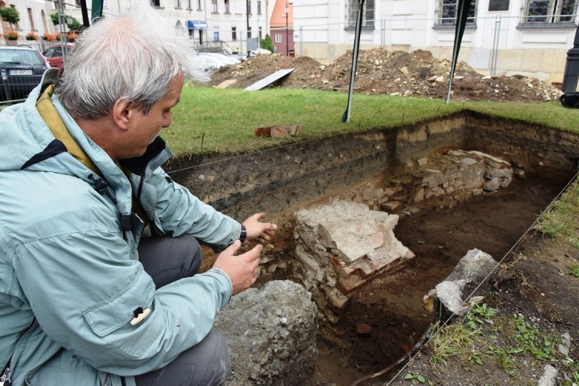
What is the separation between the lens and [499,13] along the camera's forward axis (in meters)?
12.5

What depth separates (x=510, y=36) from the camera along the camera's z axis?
12.3m

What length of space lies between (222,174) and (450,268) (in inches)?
114

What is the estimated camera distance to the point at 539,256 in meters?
3.25

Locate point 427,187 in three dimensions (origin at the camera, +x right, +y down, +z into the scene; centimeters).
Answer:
(217, -8, 661)

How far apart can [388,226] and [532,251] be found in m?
2.00

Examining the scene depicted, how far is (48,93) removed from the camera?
140 centimetres

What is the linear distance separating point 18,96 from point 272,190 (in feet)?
23.0

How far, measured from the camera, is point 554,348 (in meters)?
2.35

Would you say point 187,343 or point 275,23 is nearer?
point 187,343

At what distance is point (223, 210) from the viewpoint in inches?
174

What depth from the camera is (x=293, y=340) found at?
2721mm

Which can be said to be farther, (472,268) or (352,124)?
(352,124)

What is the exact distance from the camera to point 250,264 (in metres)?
1.75

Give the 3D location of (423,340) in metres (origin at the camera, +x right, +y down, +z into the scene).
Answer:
(0.92, 1.01, 2.89)

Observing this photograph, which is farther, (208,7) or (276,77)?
(208,7)

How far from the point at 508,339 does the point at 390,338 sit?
1.62 meters

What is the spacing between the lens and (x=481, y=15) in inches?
508

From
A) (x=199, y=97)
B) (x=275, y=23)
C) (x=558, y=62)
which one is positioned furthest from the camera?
(x=275, y=23)

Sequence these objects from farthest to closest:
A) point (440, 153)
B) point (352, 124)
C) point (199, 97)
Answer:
point (199, 97) → point (440, 153) → point (352, 124)

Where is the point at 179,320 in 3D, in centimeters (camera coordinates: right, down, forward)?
(-37, 43, 143)

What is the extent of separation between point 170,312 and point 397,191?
530cm

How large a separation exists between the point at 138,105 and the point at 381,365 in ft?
10.2
